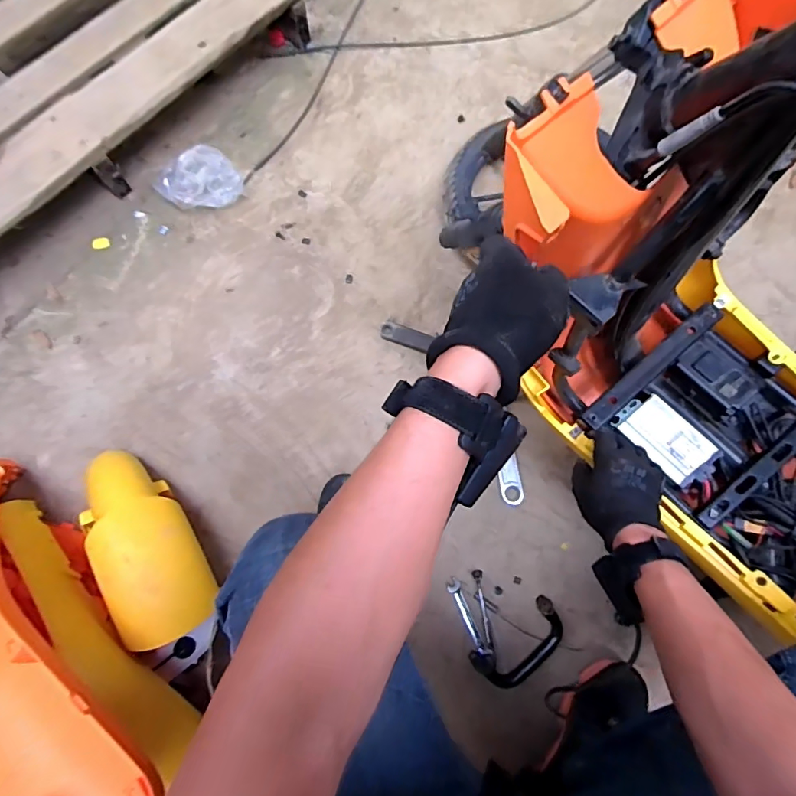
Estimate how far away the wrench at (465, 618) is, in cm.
73.5
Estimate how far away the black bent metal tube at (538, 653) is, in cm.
71.0
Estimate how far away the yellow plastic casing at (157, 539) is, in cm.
69.4
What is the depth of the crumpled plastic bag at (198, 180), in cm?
93.7
